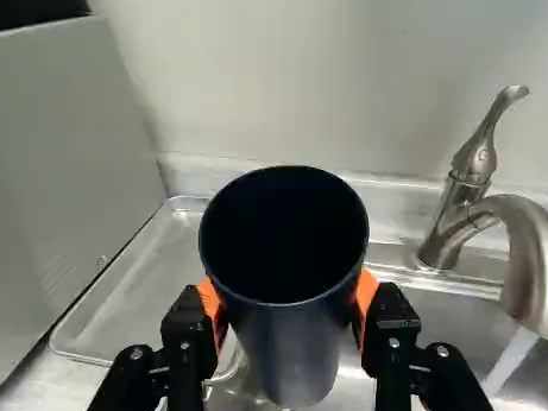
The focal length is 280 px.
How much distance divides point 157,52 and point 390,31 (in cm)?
35.0

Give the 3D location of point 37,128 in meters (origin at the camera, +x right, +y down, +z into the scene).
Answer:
(-0.250, -0.081, 0.313)

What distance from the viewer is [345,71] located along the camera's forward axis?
16.34 inches

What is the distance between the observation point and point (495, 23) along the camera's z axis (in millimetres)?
340

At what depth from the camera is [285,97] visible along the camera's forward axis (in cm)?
45.9

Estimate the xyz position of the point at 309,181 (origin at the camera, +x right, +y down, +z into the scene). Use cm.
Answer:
(1.9, -1.3, 15.3)

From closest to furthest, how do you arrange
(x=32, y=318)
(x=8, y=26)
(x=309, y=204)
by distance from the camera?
(x=309, y=204)
(x=8, y=26)
(x=32, y=318)

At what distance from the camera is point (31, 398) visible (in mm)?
311

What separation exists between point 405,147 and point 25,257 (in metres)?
0.523

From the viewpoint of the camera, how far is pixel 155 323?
1.242ft

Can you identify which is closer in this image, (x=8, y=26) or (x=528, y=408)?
(x=8, y=26)

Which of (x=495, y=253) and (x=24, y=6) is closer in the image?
(x=24, y=6)

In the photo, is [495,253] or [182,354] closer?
[182,354]

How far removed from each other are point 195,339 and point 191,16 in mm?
456

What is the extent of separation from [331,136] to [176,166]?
29.6 centimetres

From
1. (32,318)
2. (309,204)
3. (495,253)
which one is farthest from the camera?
(495,253)

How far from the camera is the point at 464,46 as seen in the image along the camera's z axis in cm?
36.2

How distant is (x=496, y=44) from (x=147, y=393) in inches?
19.46

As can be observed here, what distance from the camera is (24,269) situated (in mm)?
315

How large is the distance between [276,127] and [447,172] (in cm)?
29.4

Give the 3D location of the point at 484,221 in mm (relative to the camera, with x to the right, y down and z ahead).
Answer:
(226, 17, 294)

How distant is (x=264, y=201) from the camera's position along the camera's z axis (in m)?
0.165

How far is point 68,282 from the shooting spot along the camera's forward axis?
0.369 metres
